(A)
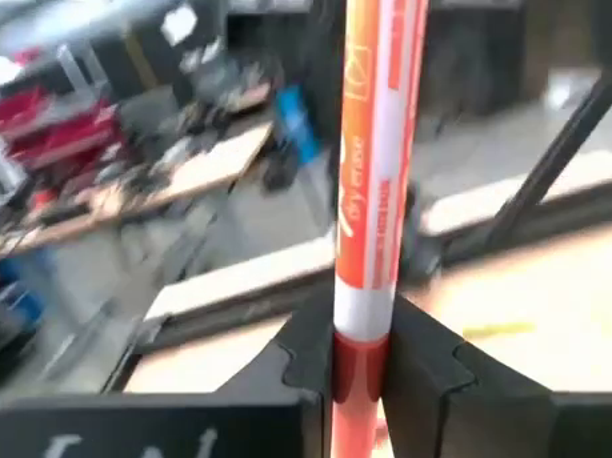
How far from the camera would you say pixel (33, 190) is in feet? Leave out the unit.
8.0

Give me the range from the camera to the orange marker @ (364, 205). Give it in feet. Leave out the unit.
0.2

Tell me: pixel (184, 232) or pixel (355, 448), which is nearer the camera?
pixel (355, 448)

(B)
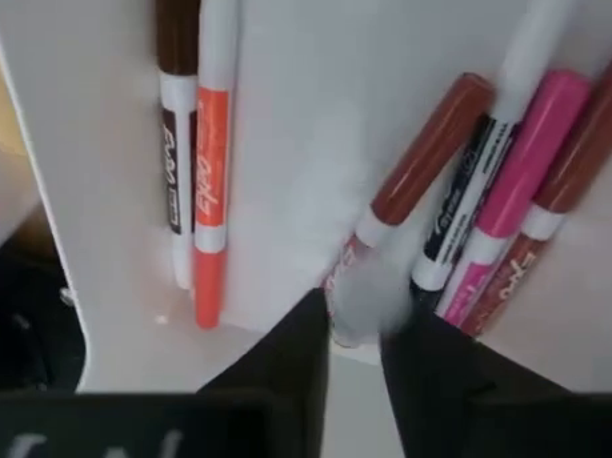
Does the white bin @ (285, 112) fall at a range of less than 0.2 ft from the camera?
No.

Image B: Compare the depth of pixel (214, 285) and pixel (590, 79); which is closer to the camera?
pixel (590, 79)

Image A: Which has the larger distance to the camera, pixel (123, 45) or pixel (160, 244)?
pixel (123, 45)

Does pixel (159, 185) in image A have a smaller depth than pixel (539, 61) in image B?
No.

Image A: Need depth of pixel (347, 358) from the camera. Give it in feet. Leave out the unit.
0.3

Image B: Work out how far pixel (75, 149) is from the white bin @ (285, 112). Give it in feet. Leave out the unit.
0.2

